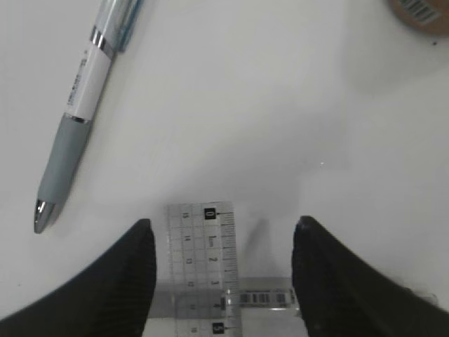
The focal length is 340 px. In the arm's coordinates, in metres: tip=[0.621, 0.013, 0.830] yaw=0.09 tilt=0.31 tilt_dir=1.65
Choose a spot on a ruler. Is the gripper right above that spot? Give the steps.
Ruler: pixel (203, 270)
Where the gripper would land: (221, 202)
Gap right in the picture ≈ -0.008 m
Gap up in the picture ≈ -0.032 m
Picture right, in the arm's axes = (cos(yaw), sin(yaw)) = (cos(0.09), sin(0.09)) = (0.996, 0.090)
Picture up, in the arm's axes = (-sin(yaw), cos(yaw)) = (-0.090, 0.996)
Move = gap right × picture right + gap up × picture up = -0.008 × (0.996, 0.090) + (-0.032) × (-0.090, 0.996) = (-0.005, -0.033) m
Goal = tip + move = (0.621, 0.013) + (-0.005, -0.033) = (0.616, -0.020) m
Distance to move = √((-0.005)² + (-0.033)²) = 0.033 m
Lined up (within 0.02 m)? 0.033 ≥ 0.02, so no
